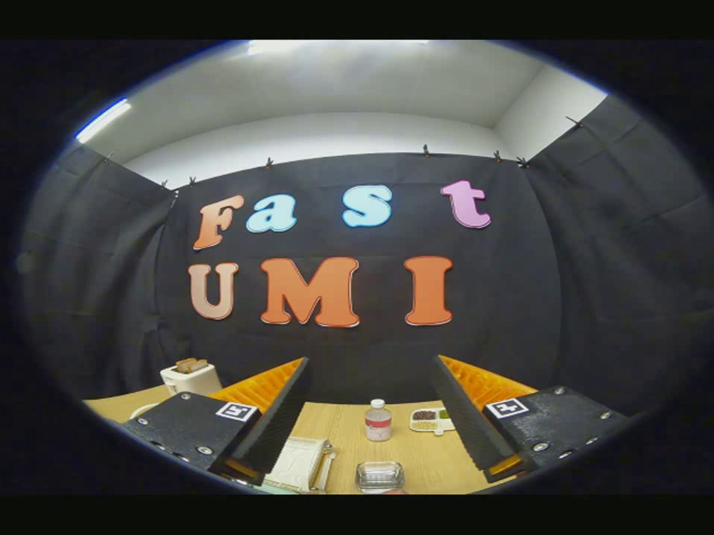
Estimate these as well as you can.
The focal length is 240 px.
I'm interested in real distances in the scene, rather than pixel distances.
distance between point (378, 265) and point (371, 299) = 0.128 m
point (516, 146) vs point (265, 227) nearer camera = point (265, 227)
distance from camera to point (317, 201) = 0.886 m
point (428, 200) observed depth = 0.864 m
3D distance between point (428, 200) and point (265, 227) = 0.628 m
